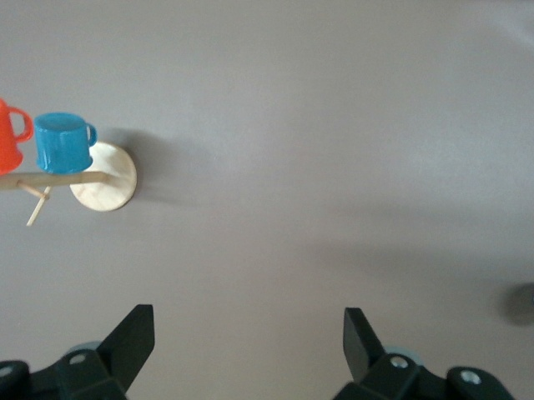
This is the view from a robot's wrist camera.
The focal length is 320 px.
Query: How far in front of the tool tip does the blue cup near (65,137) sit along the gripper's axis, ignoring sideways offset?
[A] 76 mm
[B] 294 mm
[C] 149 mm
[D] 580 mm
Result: [B]
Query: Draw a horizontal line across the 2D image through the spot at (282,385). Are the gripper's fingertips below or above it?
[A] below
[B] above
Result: [B]
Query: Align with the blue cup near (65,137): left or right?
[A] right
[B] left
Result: [B]
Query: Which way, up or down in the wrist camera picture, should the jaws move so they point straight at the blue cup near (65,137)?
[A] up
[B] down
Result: [A]
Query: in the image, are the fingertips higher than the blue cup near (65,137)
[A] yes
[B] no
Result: [B]
